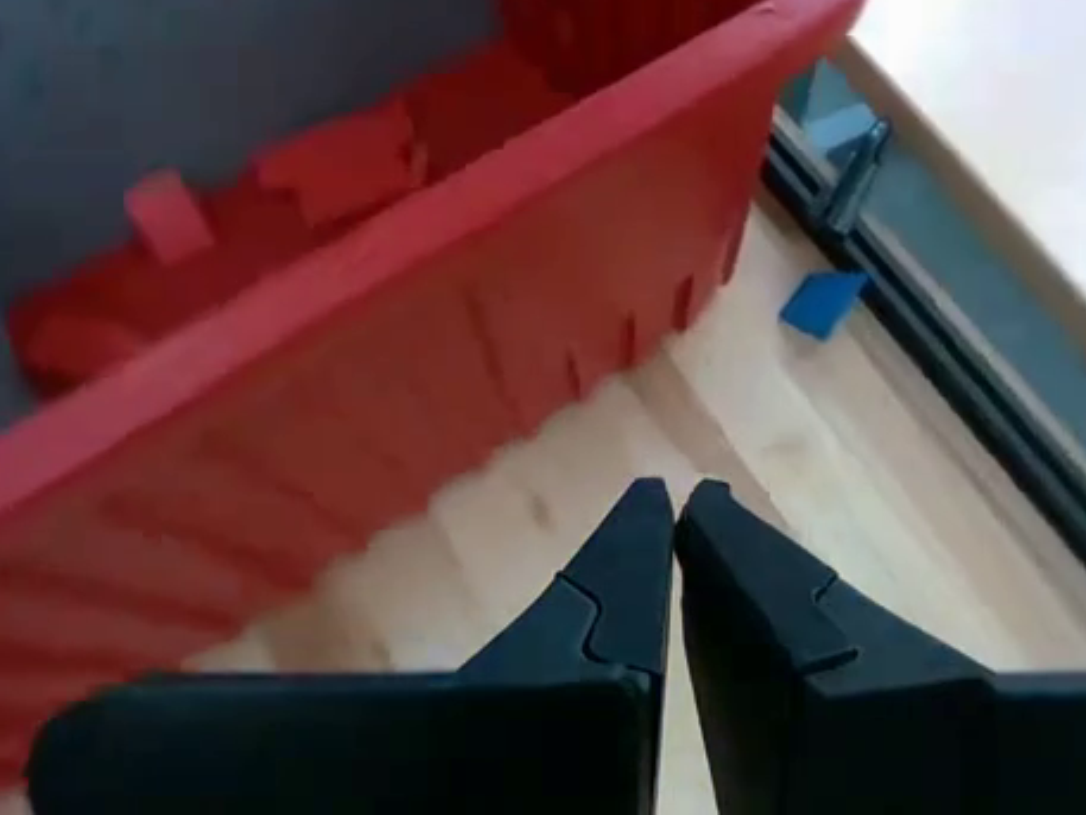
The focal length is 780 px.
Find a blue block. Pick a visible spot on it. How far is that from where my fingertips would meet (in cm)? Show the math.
Where the fingertips would meet: pixel (688, 518), depth ≈ 10.9 cm
Blue block: pixel (821, 302), depth ≈ 40.0 cm
Ahead = object depth - fingertip depth = 40.0 - 10.9 = 29.1 cm
Right of the fingertips ≈ 9.7 cm
Down from the fingertips ≈ -6.1 cm
Distance = sqrt(ahead^2 + right^2 + down^2) = sqrt(29.1^2 + 9.7^2 + (-6.1)^2) = 31.3 cm
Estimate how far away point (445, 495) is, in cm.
37.2
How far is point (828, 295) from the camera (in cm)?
39.8
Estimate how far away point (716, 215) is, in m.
0.289
